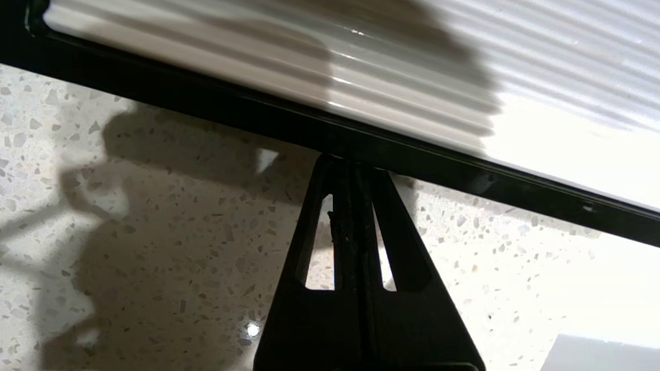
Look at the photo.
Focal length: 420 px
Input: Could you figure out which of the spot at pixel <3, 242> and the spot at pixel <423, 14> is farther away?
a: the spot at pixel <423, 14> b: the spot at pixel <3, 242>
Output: b
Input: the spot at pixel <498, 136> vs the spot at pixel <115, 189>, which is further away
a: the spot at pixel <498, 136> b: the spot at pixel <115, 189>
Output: b
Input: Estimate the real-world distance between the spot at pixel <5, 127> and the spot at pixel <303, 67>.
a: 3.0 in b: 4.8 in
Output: b
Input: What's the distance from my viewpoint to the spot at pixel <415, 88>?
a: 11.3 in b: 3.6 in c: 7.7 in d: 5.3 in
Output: b
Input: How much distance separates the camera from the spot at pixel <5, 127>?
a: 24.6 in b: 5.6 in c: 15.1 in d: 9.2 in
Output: b
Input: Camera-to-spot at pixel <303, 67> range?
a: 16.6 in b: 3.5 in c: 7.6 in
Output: b
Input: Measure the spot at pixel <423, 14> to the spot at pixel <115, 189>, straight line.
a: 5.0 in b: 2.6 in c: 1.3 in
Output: a
